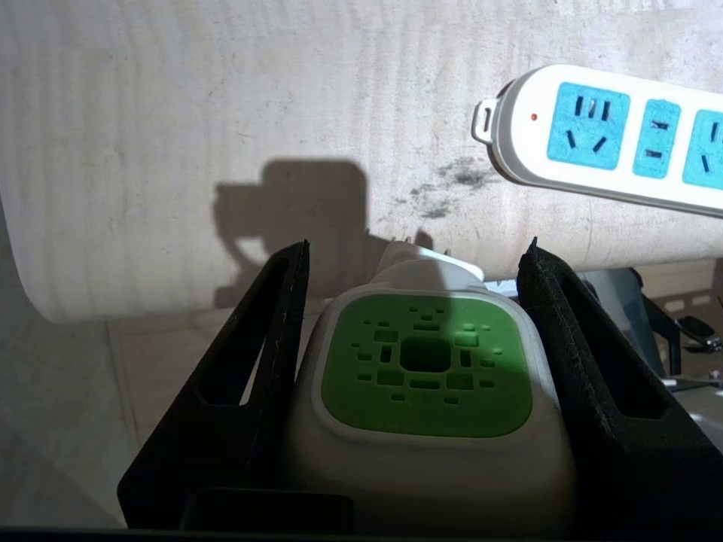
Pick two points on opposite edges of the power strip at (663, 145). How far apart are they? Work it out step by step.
True span ≈ 5.3 cm
Opposite edges: (654, 204), (674, 85)
Span in pixels = √((674 - 654)² + (204 - 85)²) = 121 px
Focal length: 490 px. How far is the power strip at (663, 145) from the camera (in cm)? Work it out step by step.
Distance = focal length · true span / span in pixels = 490 · 5.3 / 121 = 21.5 cm
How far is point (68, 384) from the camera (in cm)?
103.0
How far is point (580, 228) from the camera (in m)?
0.26
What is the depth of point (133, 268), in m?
0.24
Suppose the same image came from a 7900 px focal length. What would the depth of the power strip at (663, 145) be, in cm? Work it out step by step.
Distance = focal length · true span / span in pixels = 7900 · 5.3 / 121 = 346.0 cm
